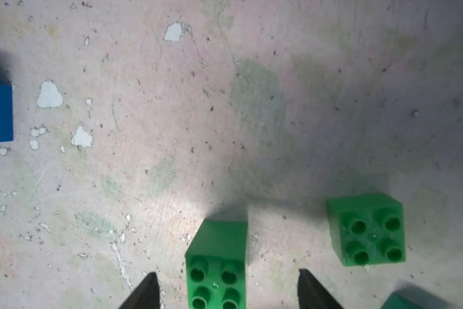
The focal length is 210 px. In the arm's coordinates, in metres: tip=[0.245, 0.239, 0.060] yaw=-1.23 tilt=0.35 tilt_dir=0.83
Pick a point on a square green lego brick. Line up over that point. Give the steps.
Square green lego brick: at (218, 276)
Spot straight below the gripper: (228, 262)
Error right in the picture ≈ -0.006 m
Error up in the picture ≈ -0.007 m
Picture right, in the arm's axes = (cos(yaw), sin(yaw)) = (cos(-1.23), sin(-1.23)) = (0.334, -0.942)
Picture up, in the arm's axes = (-sin(yaw), cos(yaw)) = (0.942, 0.334)
Move = error right · picture right + error up · picture up = -0.006 · (0.334, -0.942) + (-0.007) · (0.942, 0.334) = (-0.009, 0.003) m
Target = tip + move = (0.245, 0.239) + (-0.009, 0.003) = (0.236, 0.242) m
Length of the move = √((-0.009)² + 0.003²) = 0.009 m
Lined up to begin with (within 0.02 m)? 0.009 < 0.02, so yes
